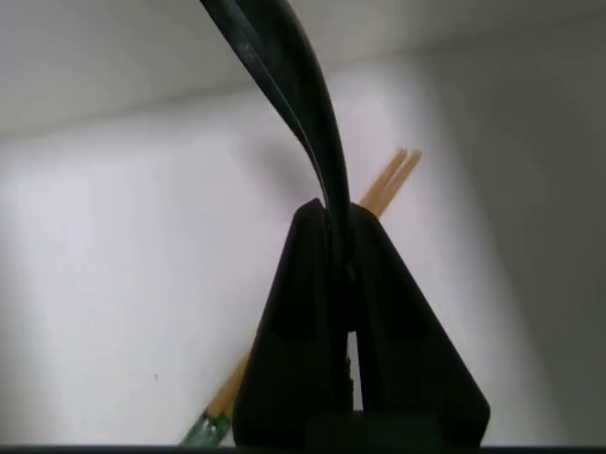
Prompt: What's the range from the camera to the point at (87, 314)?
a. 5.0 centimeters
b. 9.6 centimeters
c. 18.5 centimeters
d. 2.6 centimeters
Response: c. 18.5 centimeters

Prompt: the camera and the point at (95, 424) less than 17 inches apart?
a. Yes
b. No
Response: a. Yes

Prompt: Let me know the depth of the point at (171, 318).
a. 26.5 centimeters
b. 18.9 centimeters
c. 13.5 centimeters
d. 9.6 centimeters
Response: b. 18.9 centimeters

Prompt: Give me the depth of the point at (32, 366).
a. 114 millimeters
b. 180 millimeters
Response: b. 180 millimeters

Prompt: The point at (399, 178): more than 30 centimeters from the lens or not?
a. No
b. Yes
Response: a. No

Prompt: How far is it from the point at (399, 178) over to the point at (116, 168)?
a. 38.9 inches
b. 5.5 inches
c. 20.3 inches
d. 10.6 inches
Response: b. 5.5 inches

